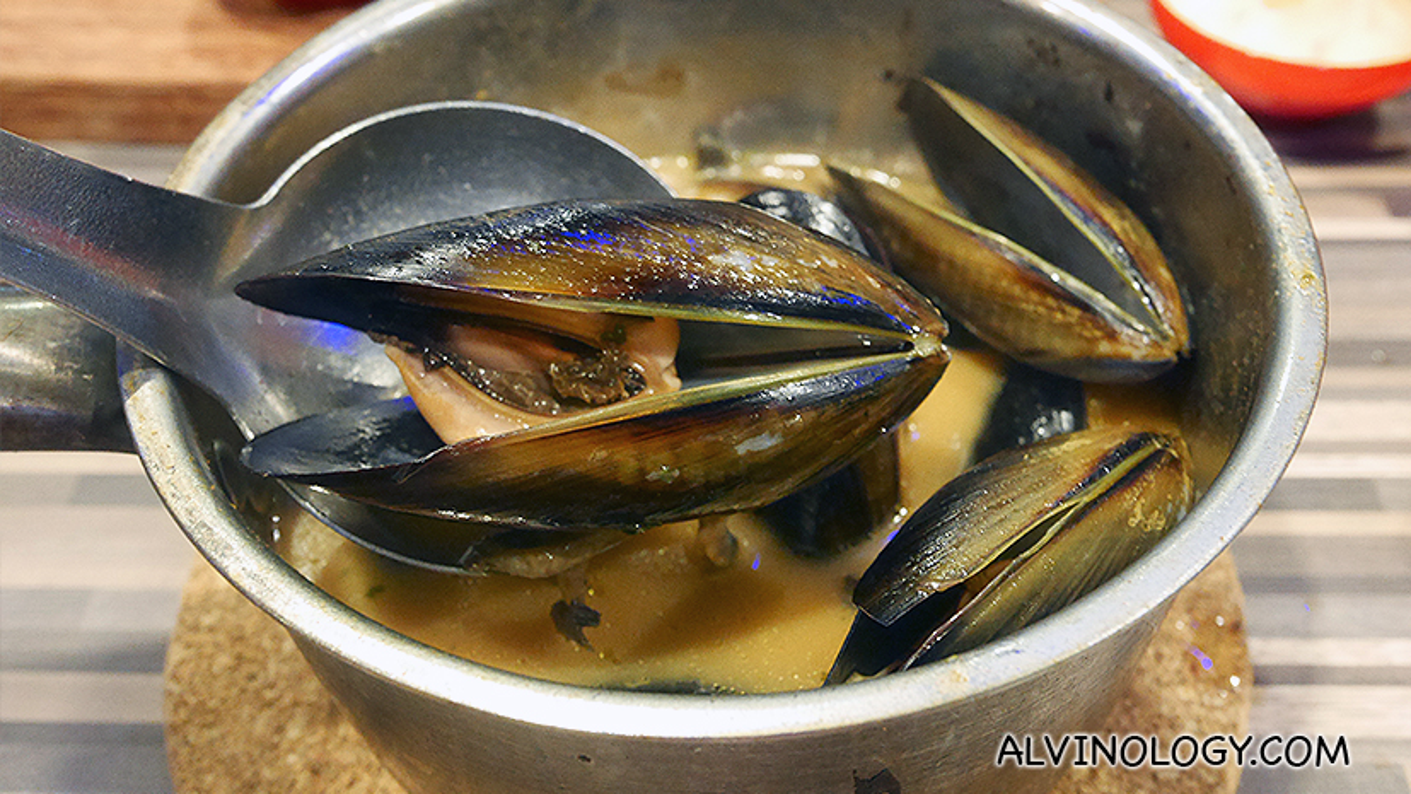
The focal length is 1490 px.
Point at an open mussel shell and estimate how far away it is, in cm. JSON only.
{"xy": [637, 441], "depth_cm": 18.0}
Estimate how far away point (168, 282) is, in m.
0.203
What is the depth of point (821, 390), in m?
0.184
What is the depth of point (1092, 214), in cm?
23.1
